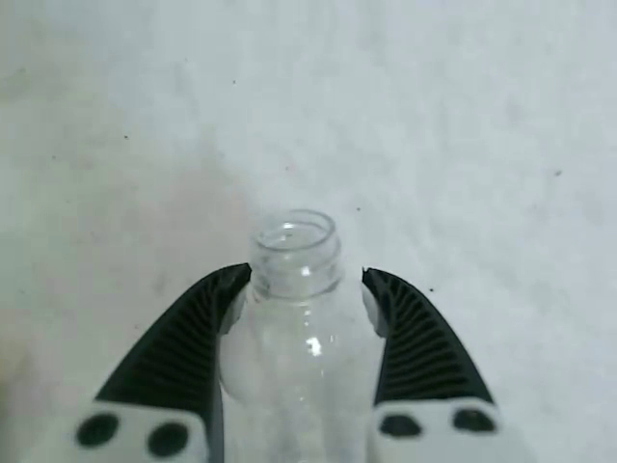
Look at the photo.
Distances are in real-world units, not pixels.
Query: Quick check: how far is the point at [358, 16] from the point at [399, 93]? Roughly is fine.
Result: 3 centimeters.
Query: Let me know the depth of the point at [335, 257]. Roughly is fine.
Result: 15 centimeters.
Query: Which one's nearer, the point at [390, 283] or the point at [399, 93]?
Result: The point at [390, 283].
Query: Is the point at [358, 16] less than 7.1 centimeters away from where the picture was taken? Reply YES or NO.
Result: NO.
